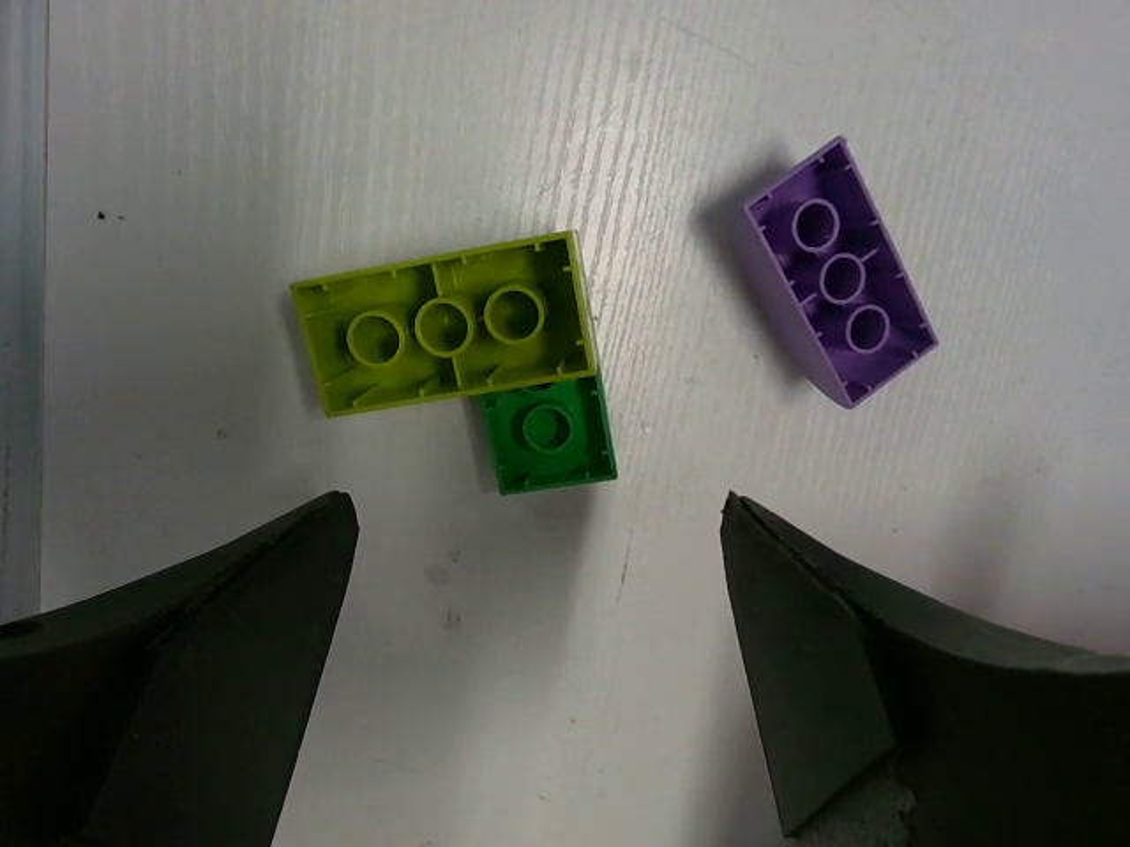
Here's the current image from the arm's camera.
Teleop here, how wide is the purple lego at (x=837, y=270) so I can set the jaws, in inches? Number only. 1.4
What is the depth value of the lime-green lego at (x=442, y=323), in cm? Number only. 15.9
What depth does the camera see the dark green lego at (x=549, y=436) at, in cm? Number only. 17.9
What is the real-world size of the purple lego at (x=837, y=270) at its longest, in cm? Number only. 6.2
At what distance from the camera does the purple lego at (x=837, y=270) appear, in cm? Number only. 18.4
